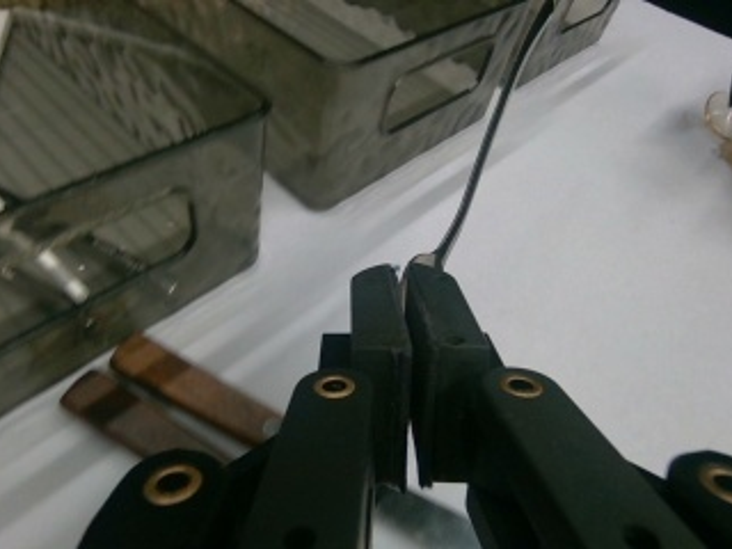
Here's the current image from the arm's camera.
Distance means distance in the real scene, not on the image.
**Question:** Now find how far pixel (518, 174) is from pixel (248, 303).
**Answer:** Around 0.173 metres.

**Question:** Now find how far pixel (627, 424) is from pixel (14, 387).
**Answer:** Around 0.219 metres.

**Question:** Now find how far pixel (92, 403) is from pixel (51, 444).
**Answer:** Around 0.018 metres.

